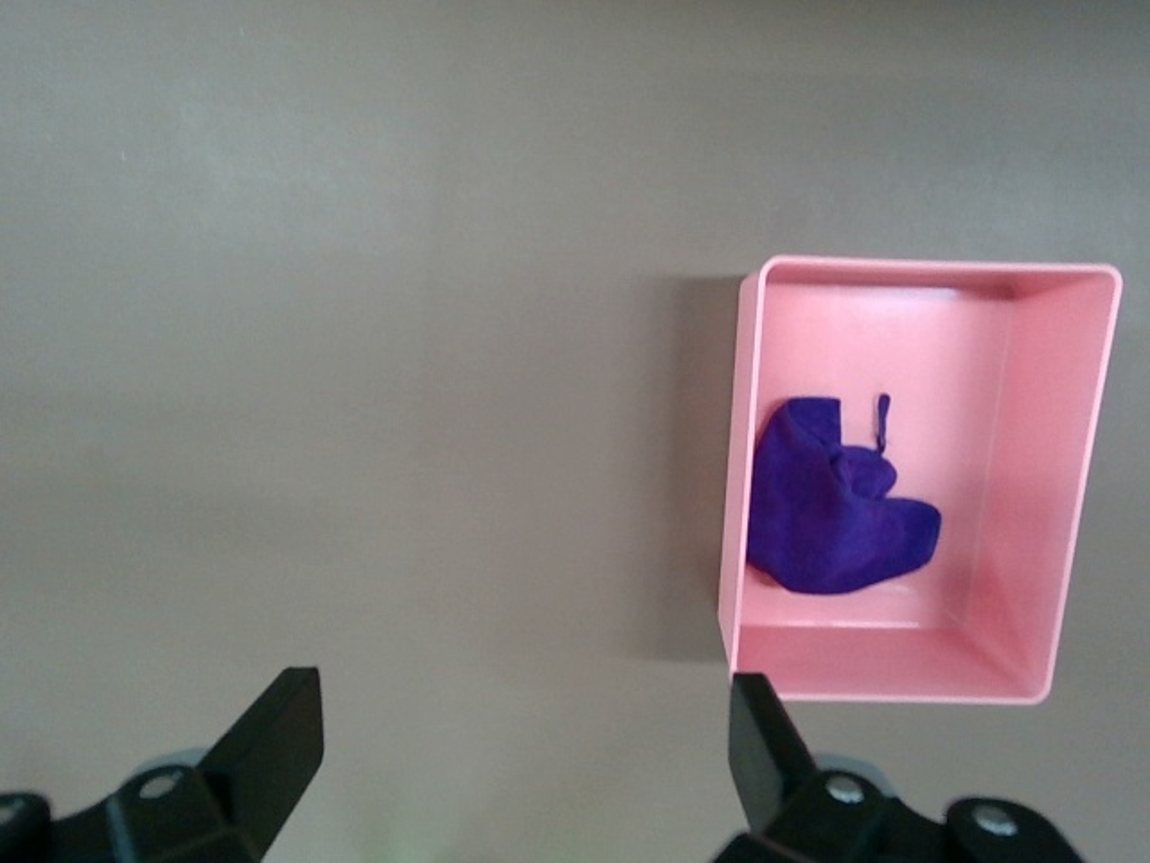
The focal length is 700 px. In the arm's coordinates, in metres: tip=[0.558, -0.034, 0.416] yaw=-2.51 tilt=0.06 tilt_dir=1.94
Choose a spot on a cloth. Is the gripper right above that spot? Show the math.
Cloth: at (825, 522)
Spot straight below the gripper: (569, 418)
Offset right in the picture ≈ 0.201 m
Offset up in the picture ≈ -0.078 m
Picture right, in the arm's axes = (cos(yaw), sin(yaw)) = (cos(-2.51), sin(-2.51)) = (-0.807, -0.590)
Picture up, in the arm's axes = (-sin(yaw), cos(yaw)) = (0.590, -0.807)
Move = offset right × picture right + offset up × picture up = 0.201 × (-0.807, -0.590) + (-0.078) × (0.590, -0.807) = (-0.208, -0.056) m
New position = tip + move = (0.558, -0.034) + (-0.208, -0.056) = (0.350, -0.090) m
Distance to move = √((-0.208)² + (-0.056)²) = 0.215 m
Lined up (within 0.02 m)? 0.215 ≥ 0.02, so no
